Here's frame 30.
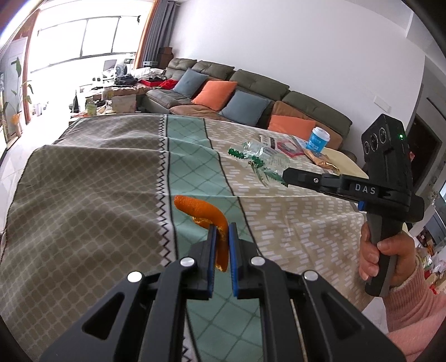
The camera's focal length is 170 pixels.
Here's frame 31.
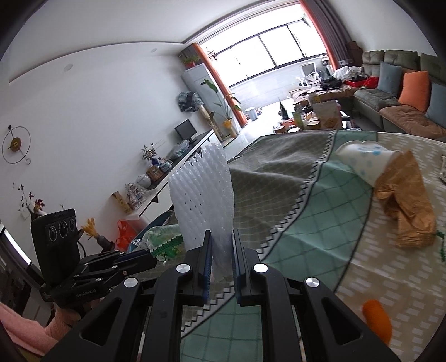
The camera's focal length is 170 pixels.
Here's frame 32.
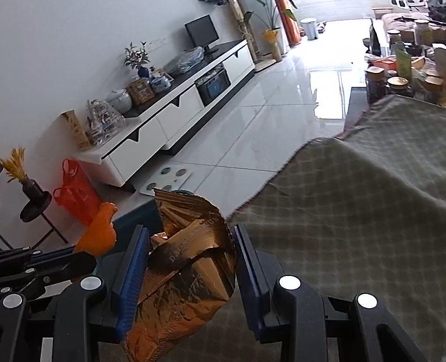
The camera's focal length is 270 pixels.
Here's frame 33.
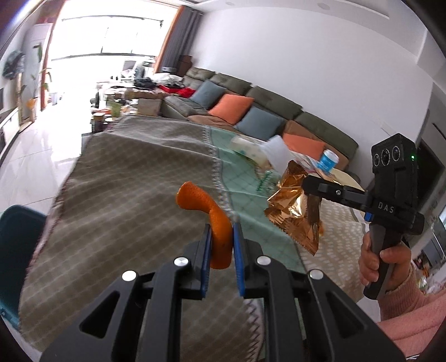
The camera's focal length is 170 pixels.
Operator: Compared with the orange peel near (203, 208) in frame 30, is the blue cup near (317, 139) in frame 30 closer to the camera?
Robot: no
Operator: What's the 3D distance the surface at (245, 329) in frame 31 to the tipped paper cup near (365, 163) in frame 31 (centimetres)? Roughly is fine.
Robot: Straight line: 21 centimetres.
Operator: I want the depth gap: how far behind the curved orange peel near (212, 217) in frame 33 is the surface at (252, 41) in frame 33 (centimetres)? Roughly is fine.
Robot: It's 172 centimetres farther away.
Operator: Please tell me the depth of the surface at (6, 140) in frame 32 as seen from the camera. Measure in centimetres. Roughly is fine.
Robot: Roughly 122 centimetres.
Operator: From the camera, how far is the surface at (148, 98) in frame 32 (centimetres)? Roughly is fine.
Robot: About 183 centimetres.
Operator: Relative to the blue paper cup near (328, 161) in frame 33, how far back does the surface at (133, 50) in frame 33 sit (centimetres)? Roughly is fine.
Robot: My estimate is 247 centimetres.
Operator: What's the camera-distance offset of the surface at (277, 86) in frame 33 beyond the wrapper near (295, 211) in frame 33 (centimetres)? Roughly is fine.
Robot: Roughly 162 centimetres.
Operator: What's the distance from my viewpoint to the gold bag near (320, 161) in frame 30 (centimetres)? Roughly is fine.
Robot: Around 40 centimetres.
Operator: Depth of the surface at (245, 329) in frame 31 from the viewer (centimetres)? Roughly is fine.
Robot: 11 centimetres from the camera.
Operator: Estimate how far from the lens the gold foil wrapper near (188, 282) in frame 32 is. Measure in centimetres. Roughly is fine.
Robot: I'd say 11 centimetres.
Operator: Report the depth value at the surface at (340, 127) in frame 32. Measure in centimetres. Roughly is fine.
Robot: I'd say 157 centimetres.
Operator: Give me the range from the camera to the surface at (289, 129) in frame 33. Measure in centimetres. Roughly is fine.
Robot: The camera is 154 centimetres from the surface at (289, 129) in frame 33.
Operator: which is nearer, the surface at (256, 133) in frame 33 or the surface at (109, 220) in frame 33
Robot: The surface at (109, 220) in frame 33, by the look of it.
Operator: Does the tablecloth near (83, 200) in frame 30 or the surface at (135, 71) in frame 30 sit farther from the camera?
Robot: The surface at (135, 71) in frame 30.
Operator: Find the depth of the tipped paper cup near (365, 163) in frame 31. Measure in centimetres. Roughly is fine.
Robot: Its depth is about 14 centimetres.
